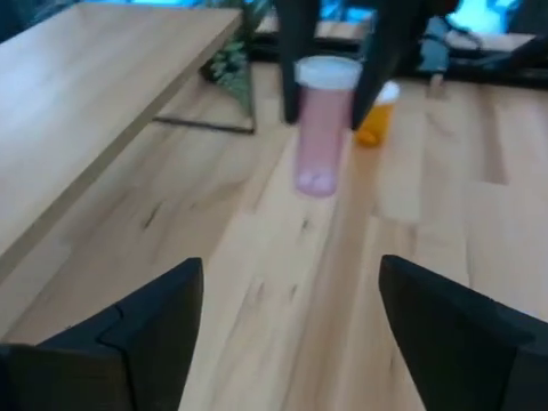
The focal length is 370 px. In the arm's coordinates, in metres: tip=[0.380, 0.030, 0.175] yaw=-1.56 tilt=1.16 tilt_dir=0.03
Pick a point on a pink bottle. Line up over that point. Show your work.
Pink bottle: pixel (328, 74)
Going straight down, the gripper lands: below the image
Error right in the image: about 0.020 m
Error up in the image: about 0.079 m
Image right, in the arm's axes = (cos(yaw), sin(yaw)) = (cos(-1.56), sin(-1.56)) = (0.011, -1.000)
Image up, in the arm's axes = (-sin(yaw), cos(yaw)) = (1.000, 0.011)
Move = error right * image right + error up * image up = 0.020 * (0.011, -1.000) + 0.079 * (1.000, 0.011) = (0.079, -0.019) m
New position = tip + move = (0.380, 0.030) + (0.079, -0.019) = (0.459, 0.011) m
Distance to move = sqrt(0.079^2 + (-0.019)^2) = 0.081 m
Lined up before the move (within 0.02 m)? 0.081 >= 0.02, so no
